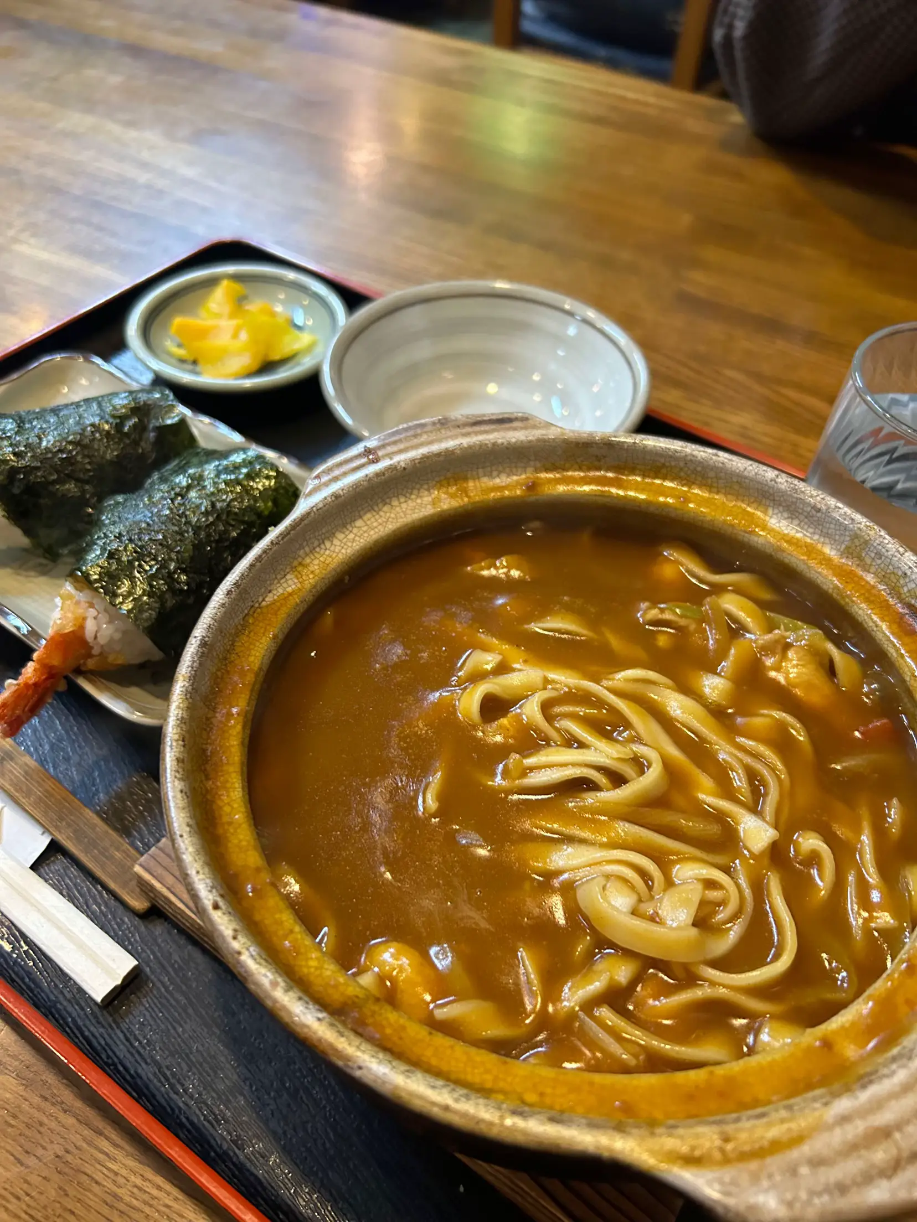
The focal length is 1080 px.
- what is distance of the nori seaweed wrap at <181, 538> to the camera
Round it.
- roughly 36cm
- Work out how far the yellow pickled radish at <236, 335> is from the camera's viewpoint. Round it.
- roughly 45cm
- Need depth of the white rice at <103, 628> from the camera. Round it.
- roughly 33cm
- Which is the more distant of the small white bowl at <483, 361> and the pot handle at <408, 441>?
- the small white bowl
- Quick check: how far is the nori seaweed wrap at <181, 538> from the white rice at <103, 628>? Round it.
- roughly 4cm
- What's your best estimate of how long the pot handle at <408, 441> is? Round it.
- roughly 7cm
